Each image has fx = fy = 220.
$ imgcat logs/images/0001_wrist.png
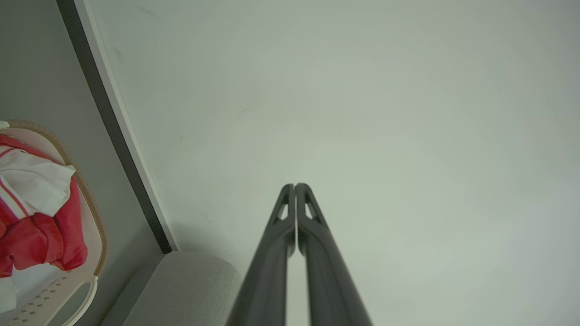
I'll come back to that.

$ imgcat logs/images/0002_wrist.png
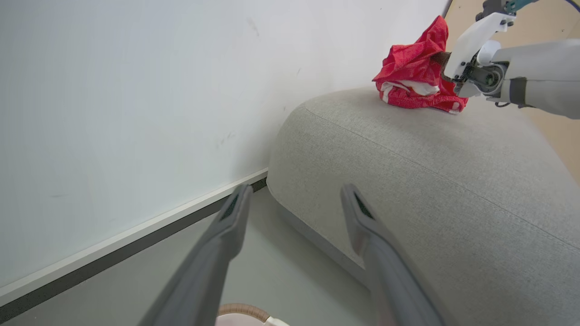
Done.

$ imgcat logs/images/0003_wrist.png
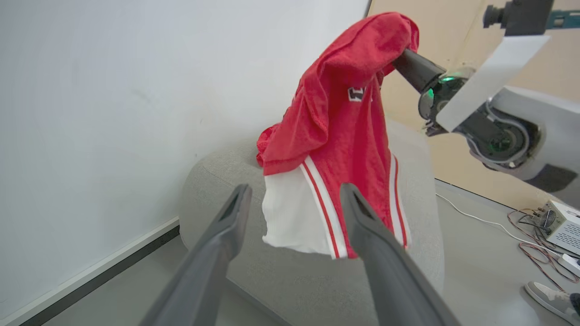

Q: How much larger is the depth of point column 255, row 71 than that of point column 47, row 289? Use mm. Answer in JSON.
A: {"estimate_mm": 310}
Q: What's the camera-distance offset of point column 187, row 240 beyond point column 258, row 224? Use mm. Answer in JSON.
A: {"estimate_mm": 127}
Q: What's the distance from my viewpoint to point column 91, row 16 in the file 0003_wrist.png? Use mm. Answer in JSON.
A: {"estimate_mm": 327}
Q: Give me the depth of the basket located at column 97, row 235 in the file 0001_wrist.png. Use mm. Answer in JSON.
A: {"estimate_mm": 406}
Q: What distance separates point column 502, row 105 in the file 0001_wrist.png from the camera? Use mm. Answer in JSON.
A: {"estimate_mm": 517}
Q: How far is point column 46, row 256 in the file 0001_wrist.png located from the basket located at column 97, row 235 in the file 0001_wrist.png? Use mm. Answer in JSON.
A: {"estimate_mm": 114}
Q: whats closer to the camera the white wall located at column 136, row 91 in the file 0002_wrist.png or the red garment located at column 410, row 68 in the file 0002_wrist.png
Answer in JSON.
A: {"estimate": "white wall"}
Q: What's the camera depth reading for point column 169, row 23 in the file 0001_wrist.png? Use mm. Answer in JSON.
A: {"estimate_mm": 456}
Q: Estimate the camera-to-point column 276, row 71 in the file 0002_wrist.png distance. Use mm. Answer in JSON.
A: {"estimate_mm": 524}
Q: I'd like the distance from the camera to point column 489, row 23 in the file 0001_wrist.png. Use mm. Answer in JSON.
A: {"estimate_mm": 433}
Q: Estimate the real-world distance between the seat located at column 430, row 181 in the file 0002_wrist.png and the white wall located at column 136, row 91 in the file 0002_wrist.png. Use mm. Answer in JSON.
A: {"estimate_mm": 459}
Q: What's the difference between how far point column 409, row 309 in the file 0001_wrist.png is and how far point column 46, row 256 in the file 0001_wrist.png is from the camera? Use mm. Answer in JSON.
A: {"estimate_mm": 714}
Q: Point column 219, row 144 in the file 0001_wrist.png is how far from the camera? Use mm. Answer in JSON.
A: {"estimate_mm": 603}
